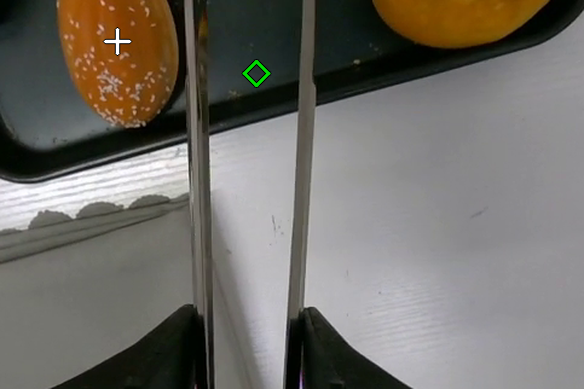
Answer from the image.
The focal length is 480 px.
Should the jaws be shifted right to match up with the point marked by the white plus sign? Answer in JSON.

{"estimate": false}

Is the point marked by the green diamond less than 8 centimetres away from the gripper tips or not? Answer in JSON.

{"estimate": false}

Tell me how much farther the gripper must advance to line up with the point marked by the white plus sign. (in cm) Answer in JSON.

{"estimate_cm": 12.8}

